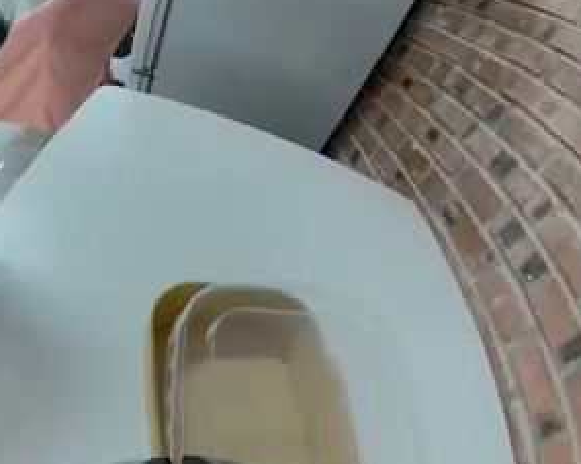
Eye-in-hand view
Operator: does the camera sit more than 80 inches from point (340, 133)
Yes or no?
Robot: no
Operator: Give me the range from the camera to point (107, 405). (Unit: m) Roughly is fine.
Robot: About 0.14 meters.
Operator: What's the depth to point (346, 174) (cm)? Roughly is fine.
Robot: 56 centimeters or so.
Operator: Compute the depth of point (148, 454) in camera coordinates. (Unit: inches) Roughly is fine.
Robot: It's about 5 inches away.
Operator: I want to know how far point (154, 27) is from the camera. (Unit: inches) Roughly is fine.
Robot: I'd estimate 24 inches.
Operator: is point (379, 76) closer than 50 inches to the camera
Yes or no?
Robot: yes
